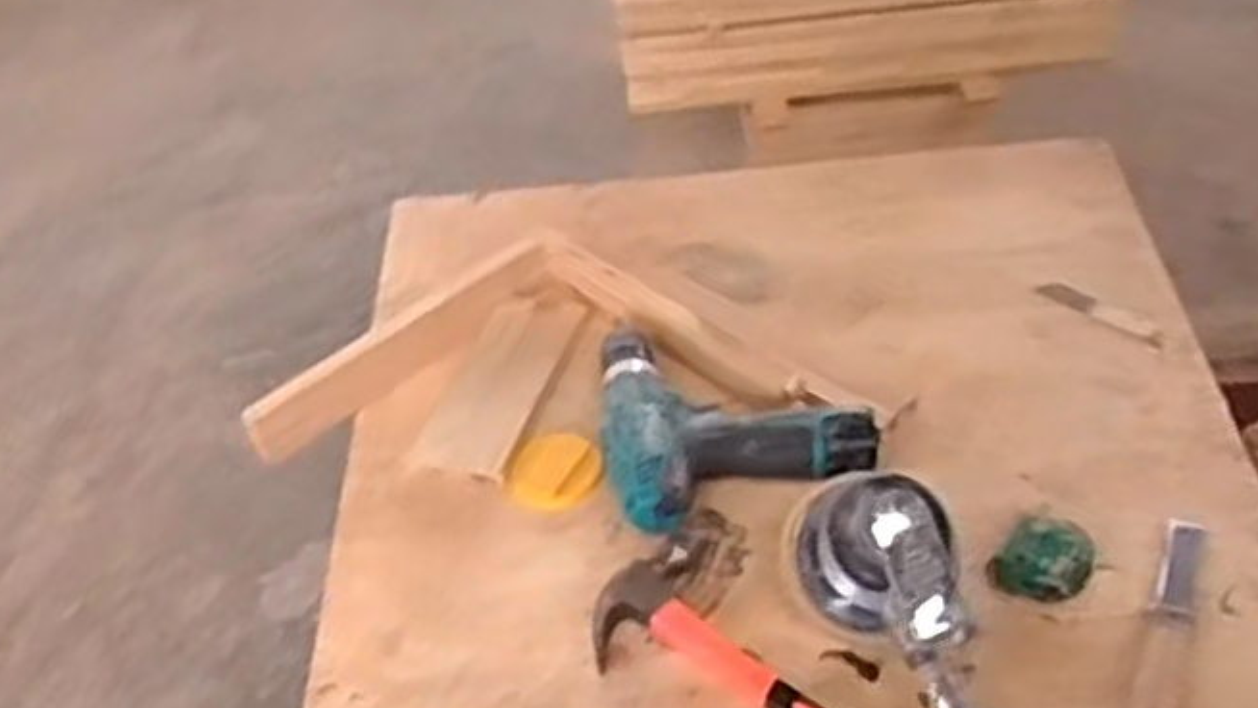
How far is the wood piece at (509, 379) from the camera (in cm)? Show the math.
Opposite edges: (549, 297), (451, 477)
Physical size ~ 15.9 cm
Apparent size = sqrt((549 - 451)**2 + (477 - 297)**2) = 205 px
Focal length ~ 1390 px
Distance = focal length * physical size / apparent size = 1390 * 15.9 / 205 = 107.8 cm
